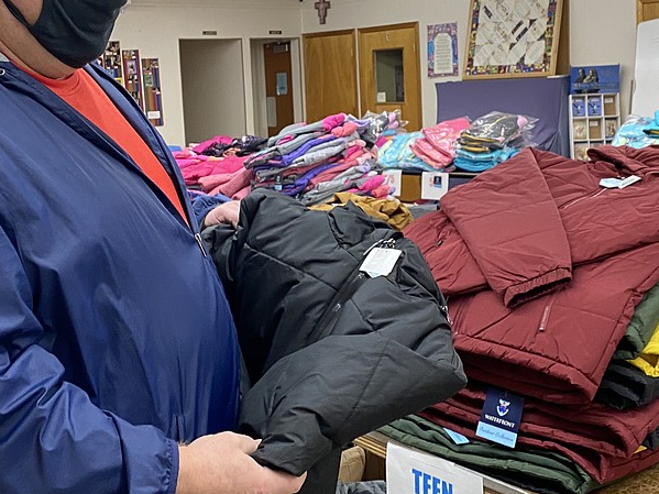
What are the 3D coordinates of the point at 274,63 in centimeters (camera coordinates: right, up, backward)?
(-79, 263, -1226)

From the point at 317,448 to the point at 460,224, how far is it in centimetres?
88

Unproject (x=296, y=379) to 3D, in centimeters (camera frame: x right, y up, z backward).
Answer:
(-4, -17, -113)

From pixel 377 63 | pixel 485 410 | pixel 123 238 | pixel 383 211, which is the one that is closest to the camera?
pixel 123 238

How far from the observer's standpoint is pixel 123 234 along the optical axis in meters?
1.04

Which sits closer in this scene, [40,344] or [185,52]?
[40,344]

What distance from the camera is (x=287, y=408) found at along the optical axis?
108 cm

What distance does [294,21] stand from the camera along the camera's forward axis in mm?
11923

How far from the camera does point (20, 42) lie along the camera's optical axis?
3.66 feet

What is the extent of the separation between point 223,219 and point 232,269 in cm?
15

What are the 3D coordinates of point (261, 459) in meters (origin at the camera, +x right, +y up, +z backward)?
(-0.08, -0.25, -1.04)

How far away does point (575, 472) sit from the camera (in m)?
1.47

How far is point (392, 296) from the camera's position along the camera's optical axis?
126 cm

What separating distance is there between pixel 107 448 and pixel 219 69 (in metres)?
11.5

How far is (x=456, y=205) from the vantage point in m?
1.92

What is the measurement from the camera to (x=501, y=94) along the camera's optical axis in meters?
8.91

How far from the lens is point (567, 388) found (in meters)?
1.49

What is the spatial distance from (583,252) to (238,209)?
0.64 meters

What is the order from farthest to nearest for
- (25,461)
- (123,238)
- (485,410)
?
1. (485,410)
2. (123,238)
3. (25,461)

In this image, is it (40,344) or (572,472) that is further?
(572,472)

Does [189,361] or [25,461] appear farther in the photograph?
[189,361]

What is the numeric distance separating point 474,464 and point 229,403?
1.84 ft

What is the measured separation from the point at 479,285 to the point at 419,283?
407 mm
